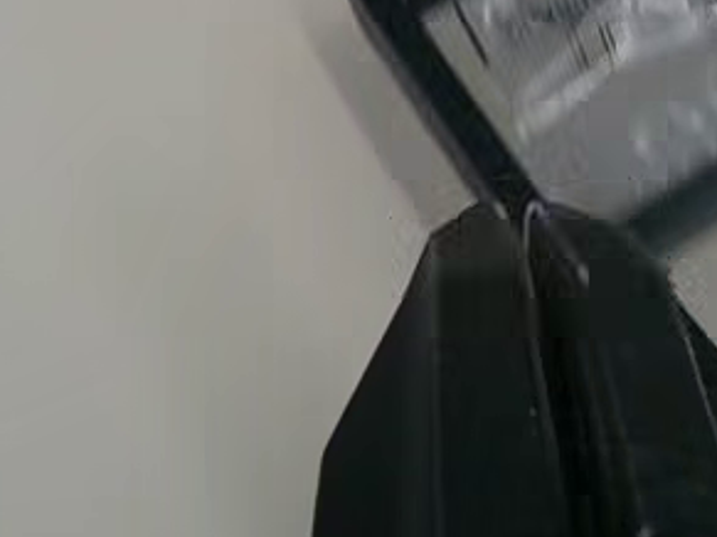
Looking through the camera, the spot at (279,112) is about 18.8 cm away.
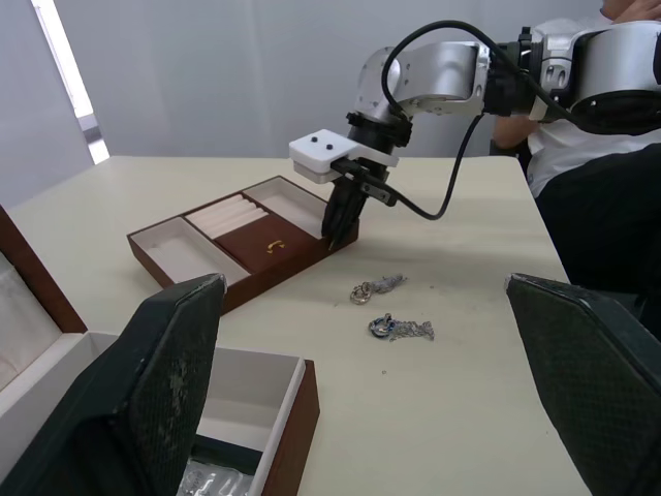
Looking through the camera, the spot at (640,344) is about 6.3 cm away.
